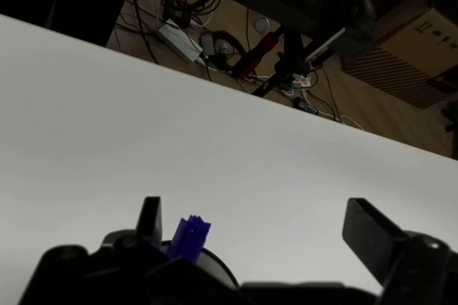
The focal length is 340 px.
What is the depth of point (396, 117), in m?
2.137
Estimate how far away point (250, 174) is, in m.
0.371
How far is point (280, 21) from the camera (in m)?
0.407
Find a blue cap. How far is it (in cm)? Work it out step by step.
Pixel: (189, 237)
Endpoints: (175, 232), (203, 246)
Size in pixels = sqrt((203 - 175)^2 + (246 - 232)^2) = 31 px
Physical size: about 1.7 cm
Distance = focal length * physical size / size in pixels = 340 * 1.7 / 31 = 18.6 cm
